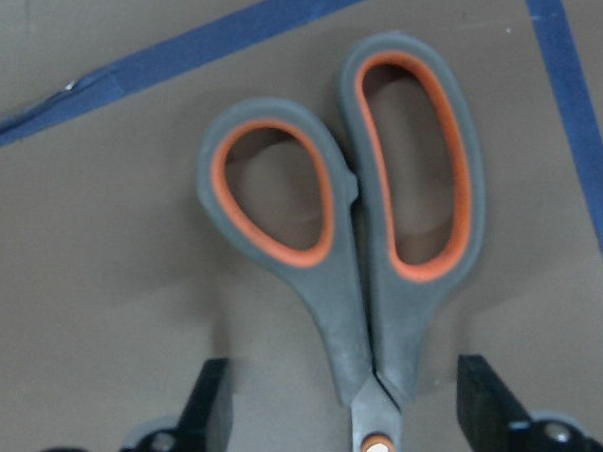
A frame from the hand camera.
- Is the tool center point of the end effector to the left of the handle near (407, 290)? Write 1 for yes and 0 for no.
- 1
- To reach the scissors near (372, 372) in this image, which way should the handle near (407, 290) go vertically?
- down
